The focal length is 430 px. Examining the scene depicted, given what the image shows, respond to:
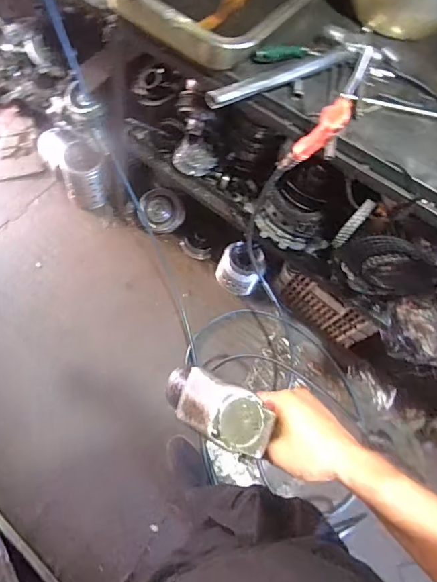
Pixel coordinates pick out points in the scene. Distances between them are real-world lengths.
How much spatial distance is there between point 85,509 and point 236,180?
1042mm

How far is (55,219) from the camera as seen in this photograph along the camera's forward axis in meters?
1.591

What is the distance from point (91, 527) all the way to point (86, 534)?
0.019 metres

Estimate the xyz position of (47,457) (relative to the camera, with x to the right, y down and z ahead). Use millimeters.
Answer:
(-523, 491, 1338)

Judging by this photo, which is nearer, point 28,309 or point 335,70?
point 335,70

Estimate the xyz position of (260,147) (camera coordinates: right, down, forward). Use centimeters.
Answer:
(10.6, -38.0, 109.5)

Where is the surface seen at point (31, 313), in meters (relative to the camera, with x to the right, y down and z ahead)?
(-0.647, 0.074, 1.437)

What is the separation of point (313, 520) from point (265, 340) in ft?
3.157

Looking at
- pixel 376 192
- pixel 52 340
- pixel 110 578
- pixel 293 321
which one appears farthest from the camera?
pixel 293 321

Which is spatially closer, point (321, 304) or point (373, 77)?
point (373, 77)

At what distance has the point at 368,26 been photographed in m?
0.928

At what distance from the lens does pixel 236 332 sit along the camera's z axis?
1555 millimetres

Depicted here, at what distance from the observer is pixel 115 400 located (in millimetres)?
1430

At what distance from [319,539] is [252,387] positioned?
0.953 metres

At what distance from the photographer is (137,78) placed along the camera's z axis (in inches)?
42.28

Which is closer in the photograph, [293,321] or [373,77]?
[373,77]

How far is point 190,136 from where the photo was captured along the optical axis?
107.1cm

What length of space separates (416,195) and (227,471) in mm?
1004

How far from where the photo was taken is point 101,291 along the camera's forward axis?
147.3 centimetres

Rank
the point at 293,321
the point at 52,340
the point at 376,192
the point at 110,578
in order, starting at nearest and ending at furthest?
1. the point at 376,192
2. the point at 110,578
3. the point at 52,340
4. the point at 293,321

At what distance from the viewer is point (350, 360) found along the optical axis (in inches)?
60.98

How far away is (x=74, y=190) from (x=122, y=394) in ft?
2.466

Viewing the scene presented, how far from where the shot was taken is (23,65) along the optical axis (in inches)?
53.40
